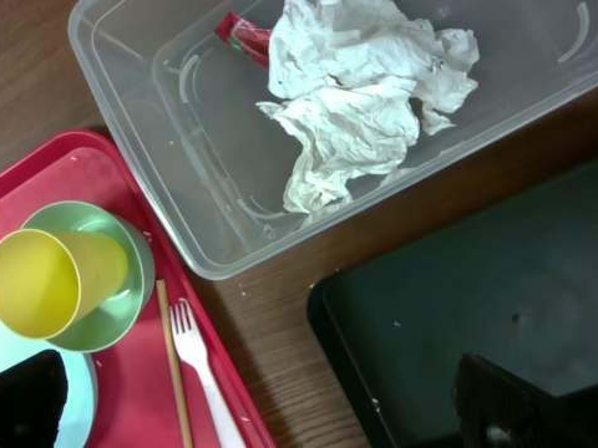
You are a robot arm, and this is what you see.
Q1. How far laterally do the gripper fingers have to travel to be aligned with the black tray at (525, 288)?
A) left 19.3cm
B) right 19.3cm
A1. B

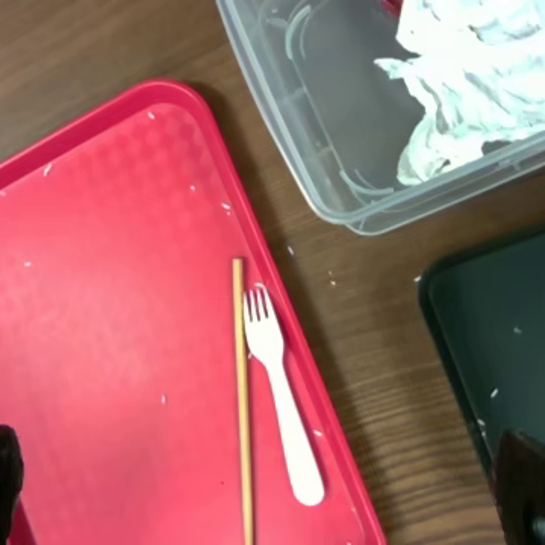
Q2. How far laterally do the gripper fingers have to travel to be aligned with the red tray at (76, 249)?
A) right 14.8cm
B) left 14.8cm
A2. B

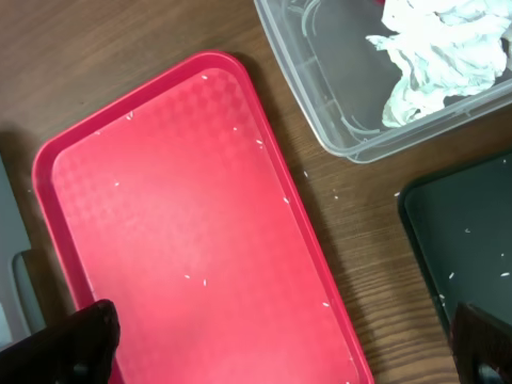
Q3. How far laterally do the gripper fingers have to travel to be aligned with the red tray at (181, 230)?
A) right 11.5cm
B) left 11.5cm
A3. B

